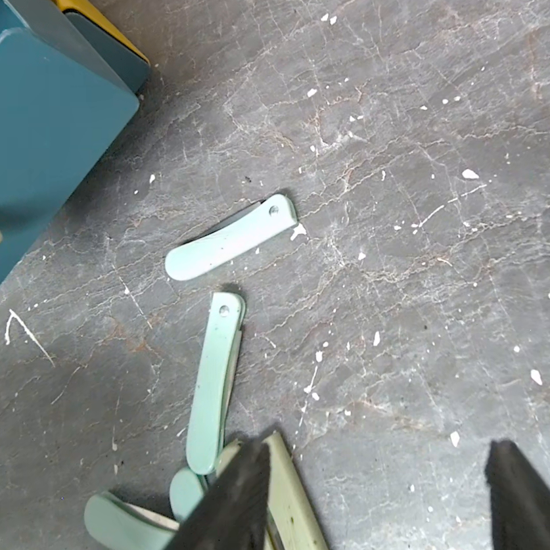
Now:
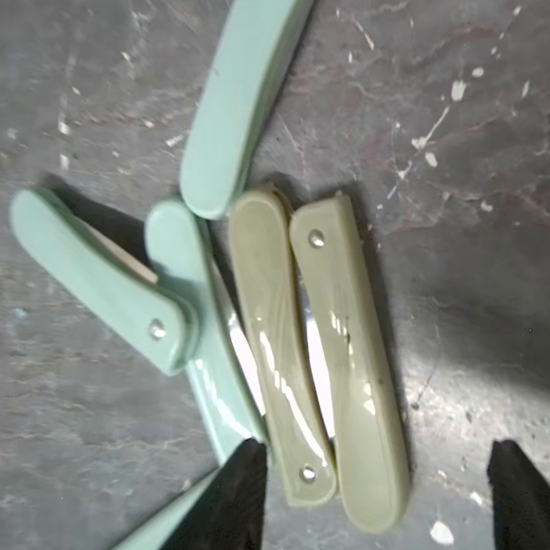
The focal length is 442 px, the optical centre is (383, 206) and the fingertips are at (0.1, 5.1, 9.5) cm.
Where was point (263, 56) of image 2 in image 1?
[221, 370]
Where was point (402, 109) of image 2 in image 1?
[296, 374]
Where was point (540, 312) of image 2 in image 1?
[389, 464]
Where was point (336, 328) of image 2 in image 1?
[283, 516]
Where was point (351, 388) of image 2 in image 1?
out of view
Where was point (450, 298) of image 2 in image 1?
[344, 474]
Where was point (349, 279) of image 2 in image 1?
[287, 482]
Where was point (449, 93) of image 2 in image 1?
[315, 359]
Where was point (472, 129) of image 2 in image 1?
[330, 373]
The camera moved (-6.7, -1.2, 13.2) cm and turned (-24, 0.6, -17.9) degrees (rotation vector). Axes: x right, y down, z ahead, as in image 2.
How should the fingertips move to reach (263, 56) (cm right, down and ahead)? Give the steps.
Match in image 1: (221, 370)
Lens distortion: small, but non-square pixels can throw off triangulation
Estimated depth: about 13.6 cm
Right of the camera: about -3.7 cm
Down from the camera: about -4.3 cm
From the fingertips = (right, down, depth) - fingertips = (-3.7, -4.3, 13.6) - (0.1, 5.1, 9.5) = (-3.8, -9.4, 4.1) cm
Would the fingertips close on that exact spot? no
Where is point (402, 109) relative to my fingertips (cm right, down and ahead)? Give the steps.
Match in image 1: (296, 374)
Lens distortion: small
With the camera's turn undone = (296, 374) rotated by (24, -0.6, 17.9) degrees = (279, 151)
Parallax in x = 279 - 402 = -123 px
Pixels from centre = 279 - 383 = -104 px
Depth = (focal length * move right - pixels from centre * move ahead) / parallax = (442 * (-6.7) - (-104) * 13.2) / (-123) = (-2961.4 - (-1372.8)) / (-123) = -1588.6 / (-123) = 12.9 cm
Right of the camera: about 0.5 cm
Down from the camera: about -2.6 cm
From the fingertips = (right, down, depth) - fingertips = (0.5, -2.6, 12.9) - (0.1, 5.1, 9.5) = (0.4, -7.7, 3.4) cm
Would the fingertips close on that exact spot? no
